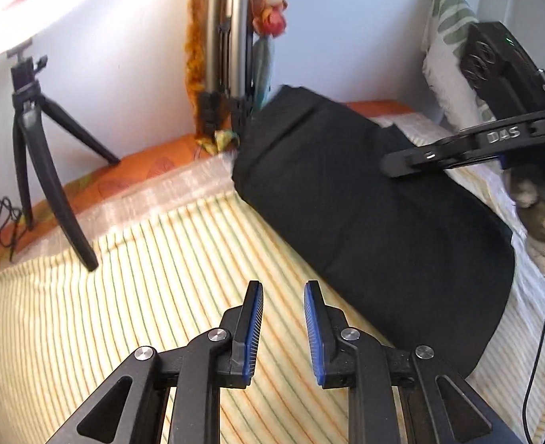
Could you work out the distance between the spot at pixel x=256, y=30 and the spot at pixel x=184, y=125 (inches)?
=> 6.5 in
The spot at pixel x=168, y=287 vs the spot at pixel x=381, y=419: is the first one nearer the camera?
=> No
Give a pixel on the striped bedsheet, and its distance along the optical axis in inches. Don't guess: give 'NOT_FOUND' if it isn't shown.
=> x=129, y=299, 6.3 in
